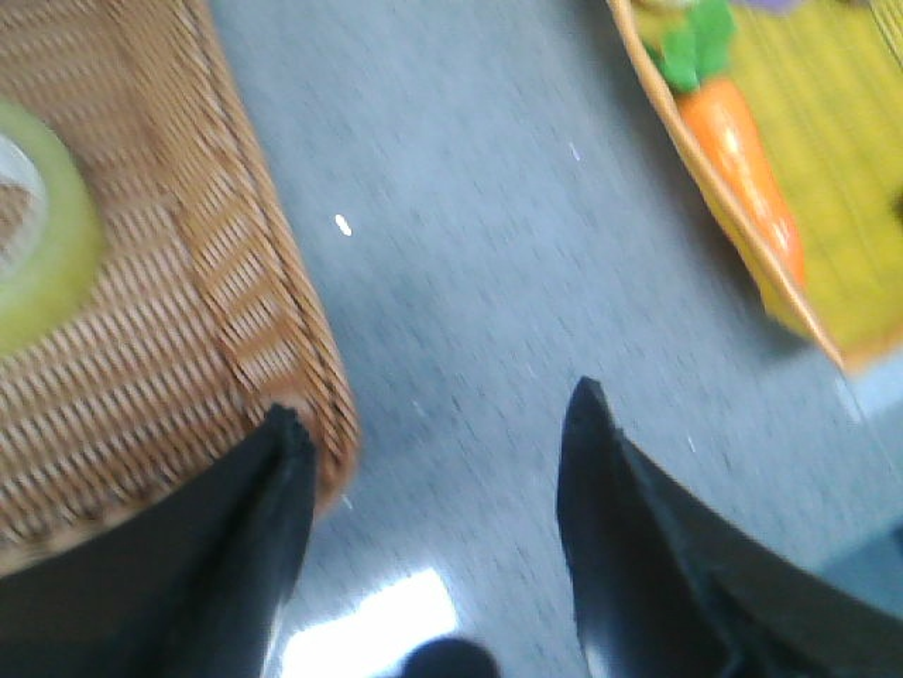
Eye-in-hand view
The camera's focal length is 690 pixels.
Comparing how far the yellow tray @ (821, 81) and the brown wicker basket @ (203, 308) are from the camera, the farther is the yellow tray.
